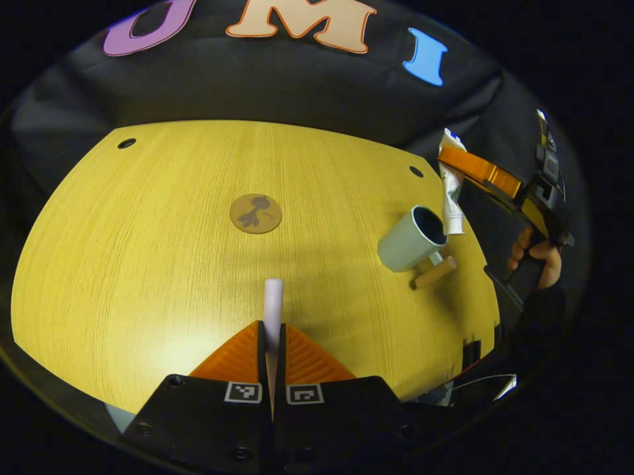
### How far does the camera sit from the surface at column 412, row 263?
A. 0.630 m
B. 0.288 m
B.

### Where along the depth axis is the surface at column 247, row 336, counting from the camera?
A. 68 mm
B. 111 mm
B.

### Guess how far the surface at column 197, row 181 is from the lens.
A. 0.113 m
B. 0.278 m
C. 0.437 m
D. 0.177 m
B.

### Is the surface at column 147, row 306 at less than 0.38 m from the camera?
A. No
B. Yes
B.

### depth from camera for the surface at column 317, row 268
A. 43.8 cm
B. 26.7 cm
B.

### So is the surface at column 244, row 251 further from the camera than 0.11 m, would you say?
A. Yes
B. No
A.

